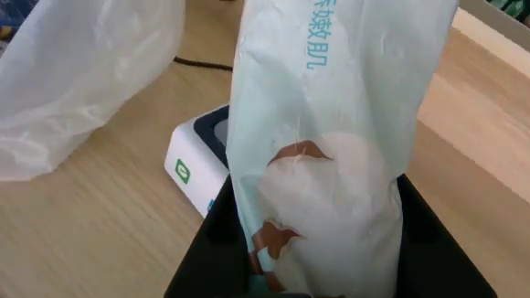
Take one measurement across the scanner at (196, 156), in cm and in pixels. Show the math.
Real size ≈ 7.8 cm
Edges: (196, 118), (196, 208)
Apparent size = 208 - 118 = 90 px
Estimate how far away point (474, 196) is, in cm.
45.5
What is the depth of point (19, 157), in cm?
21.6
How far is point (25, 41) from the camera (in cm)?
19.3
